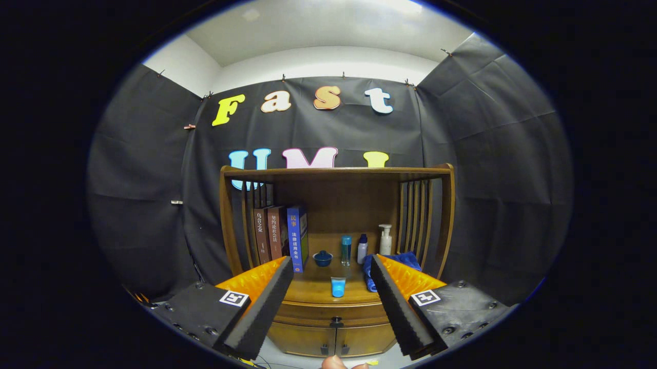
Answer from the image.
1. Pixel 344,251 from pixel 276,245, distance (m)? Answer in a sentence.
The real-world distance between pixel 344,251 and pixel 276,245 is approximately 0.249 m.
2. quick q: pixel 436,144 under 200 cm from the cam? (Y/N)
Y
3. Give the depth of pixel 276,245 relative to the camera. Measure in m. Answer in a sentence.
The camera is separated from pixel 276,245 by 0.513 m.
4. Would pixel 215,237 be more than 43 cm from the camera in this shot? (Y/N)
Y
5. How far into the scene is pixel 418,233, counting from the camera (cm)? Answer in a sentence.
The range from the camera to pixel 418,233 is 49.9 cm.
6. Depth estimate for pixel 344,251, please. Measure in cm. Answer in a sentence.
Pixel 344,251 has a depth from the camera of 58.8 cm.
